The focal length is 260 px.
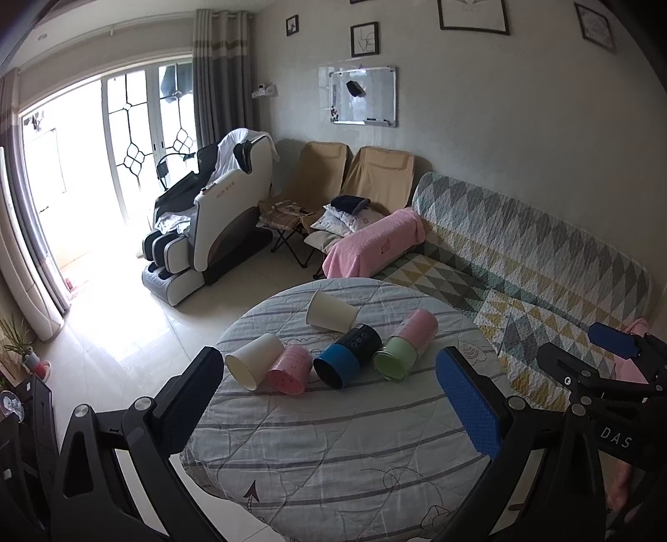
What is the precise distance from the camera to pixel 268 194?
2165mm

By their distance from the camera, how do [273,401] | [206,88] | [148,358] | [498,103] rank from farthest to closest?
1. [206,88]
2. [148,358]
3. [498,103]
4. [273,401]

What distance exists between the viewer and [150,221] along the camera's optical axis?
214.4 cm

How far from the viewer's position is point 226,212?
1.717 metres

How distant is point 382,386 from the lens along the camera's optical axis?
15.65 inches

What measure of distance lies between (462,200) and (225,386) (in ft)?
4.541

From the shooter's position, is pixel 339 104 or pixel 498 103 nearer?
pixel 498 103

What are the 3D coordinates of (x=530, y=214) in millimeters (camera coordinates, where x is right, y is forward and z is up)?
(1058, 1003, 311)

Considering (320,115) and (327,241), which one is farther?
(320,115)

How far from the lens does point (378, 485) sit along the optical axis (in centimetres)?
25.5

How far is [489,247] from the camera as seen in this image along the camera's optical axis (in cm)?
115.4

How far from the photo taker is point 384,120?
149.7 centimetres

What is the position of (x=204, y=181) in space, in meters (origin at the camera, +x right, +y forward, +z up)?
(-1.112, 2.030, 0.834)

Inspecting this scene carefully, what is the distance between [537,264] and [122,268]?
3.387 meters

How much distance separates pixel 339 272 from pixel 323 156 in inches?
49.49

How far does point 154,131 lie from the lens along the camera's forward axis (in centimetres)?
184.9

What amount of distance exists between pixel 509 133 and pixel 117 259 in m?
3.511
